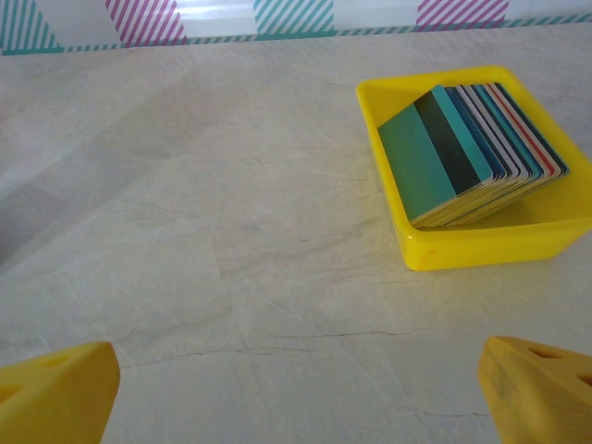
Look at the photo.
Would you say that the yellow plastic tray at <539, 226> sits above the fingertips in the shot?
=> Yes
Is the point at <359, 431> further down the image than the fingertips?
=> Yes
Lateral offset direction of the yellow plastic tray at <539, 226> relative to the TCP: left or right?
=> Right
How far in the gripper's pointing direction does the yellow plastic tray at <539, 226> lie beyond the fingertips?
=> 77 mm
